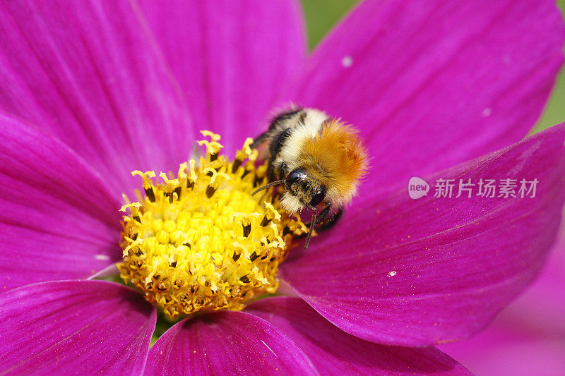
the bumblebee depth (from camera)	7 cm
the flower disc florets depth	7 cm
